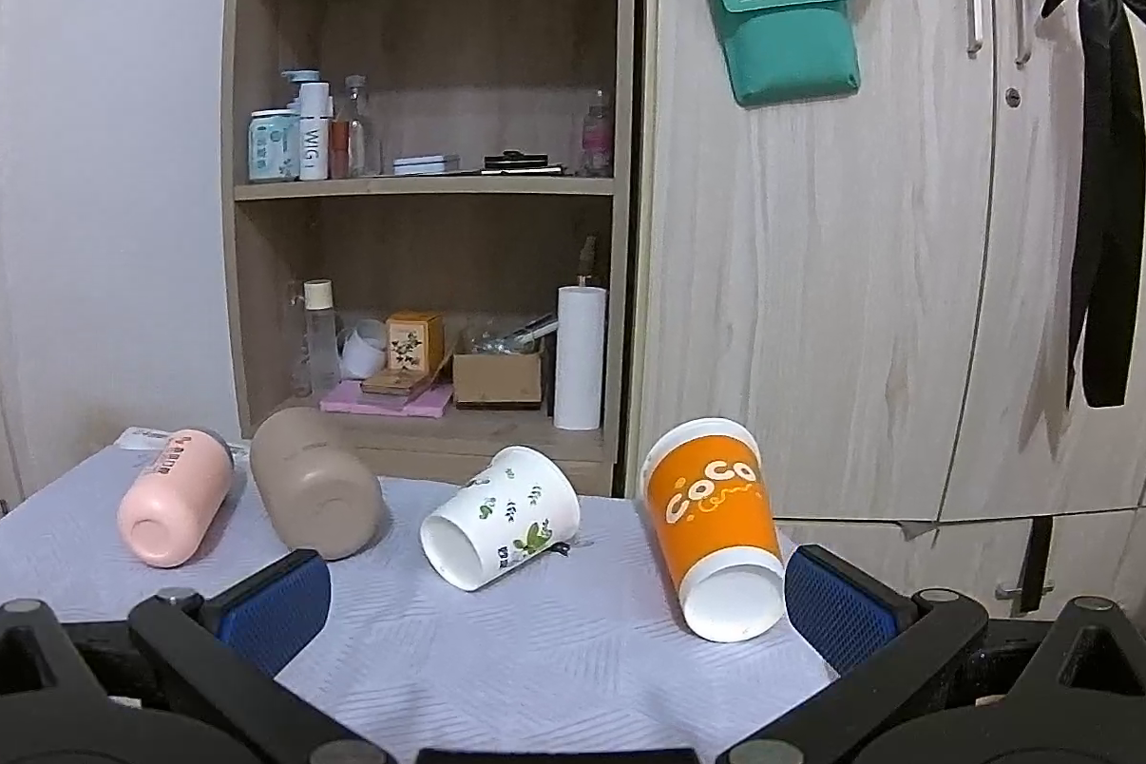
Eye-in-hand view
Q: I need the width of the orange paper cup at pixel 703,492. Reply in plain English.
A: Roughly 7.1 cm.
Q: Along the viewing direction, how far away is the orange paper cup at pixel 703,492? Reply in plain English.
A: Looks like 41.5 cm.
